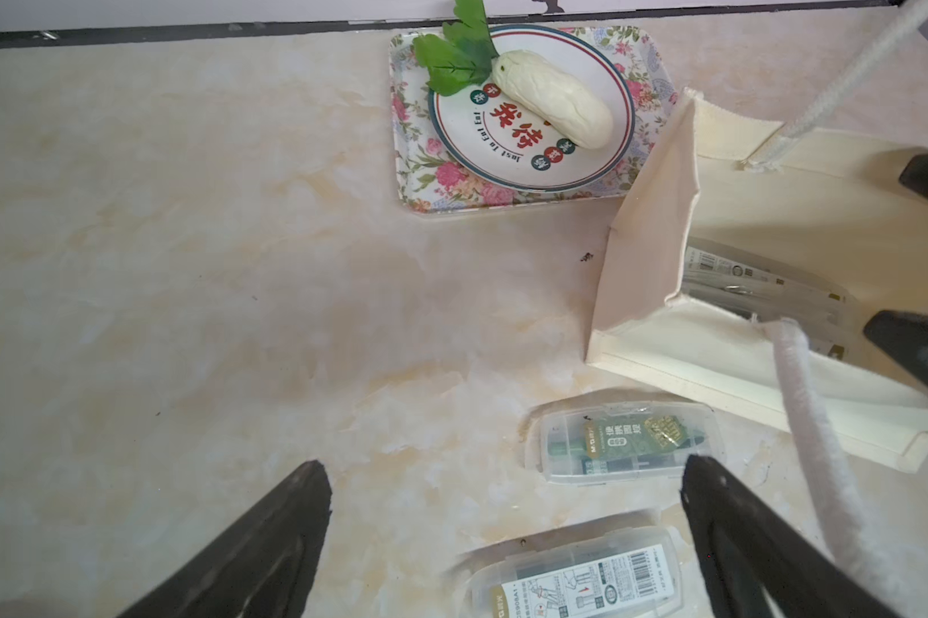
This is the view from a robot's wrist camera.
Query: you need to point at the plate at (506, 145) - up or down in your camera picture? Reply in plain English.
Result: In the wrist camera image, pointing straight at the plate at (506, 145) requires the gripper to move up.
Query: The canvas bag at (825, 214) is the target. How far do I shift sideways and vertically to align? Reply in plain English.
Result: Lining up the fingers on the canvas bag at (825, 214) means moving them 21.0 centimetres right and 0.7 centimetres up.
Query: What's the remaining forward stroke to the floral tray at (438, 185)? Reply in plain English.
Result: To be level with the floral tray at (438, 185), the gripper must still advance 27.9 centimetres.
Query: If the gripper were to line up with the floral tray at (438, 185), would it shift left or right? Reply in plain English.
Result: The floral tray at (438, 185) is positioned to the gripper's left.
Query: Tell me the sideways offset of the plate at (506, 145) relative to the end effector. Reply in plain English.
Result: To line the gripper up with the plate at (506, 145), it needs to move 0.5 centimetres right.
